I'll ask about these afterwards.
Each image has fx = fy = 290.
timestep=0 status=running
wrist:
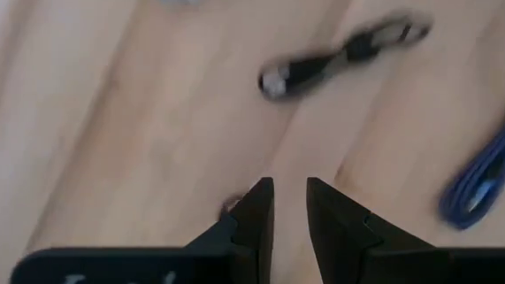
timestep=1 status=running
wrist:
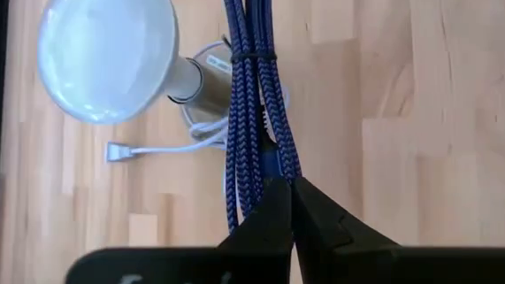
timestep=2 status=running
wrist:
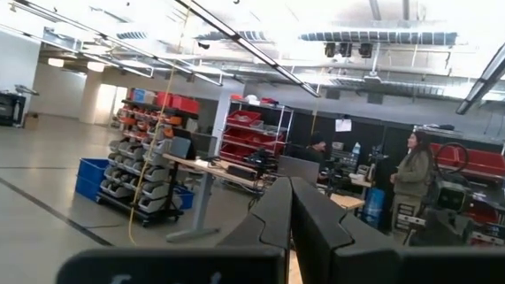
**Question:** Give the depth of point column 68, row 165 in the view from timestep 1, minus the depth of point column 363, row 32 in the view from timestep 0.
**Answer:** 21 cm

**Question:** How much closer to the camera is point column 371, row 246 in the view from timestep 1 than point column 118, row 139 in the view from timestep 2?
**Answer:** 355 cm

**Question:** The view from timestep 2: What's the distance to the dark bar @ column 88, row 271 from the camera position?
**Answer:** 4 cm

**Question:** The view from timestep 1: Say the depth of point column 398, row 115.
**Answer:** 26 cm

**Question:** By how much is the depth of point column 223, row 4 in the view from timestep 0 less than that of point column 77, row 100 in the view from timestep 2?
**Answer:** 559 cm

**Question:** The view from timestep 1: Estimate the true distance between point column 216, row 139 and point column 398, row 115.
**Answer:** 17 cm

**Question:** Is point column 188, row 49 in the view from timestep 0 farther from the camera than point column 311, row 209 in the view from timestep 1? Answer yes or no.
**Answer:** yes

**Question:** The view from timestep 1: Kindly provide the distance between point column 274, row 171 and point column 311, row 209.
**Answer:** 3 cm

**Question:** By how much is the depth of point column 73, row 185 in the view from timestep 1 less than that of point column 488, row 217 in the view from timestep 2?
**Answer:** 264 cm

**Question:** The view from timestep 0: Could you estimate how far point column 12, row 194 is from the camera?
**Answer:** 23 cm

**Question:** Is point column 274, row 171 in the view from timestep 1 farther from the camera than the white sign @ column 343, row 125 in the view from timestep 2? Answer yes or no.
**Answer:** no

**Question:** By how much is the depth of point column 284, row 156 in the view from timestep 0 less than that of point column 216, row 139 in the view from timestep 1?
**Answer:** 6 cm

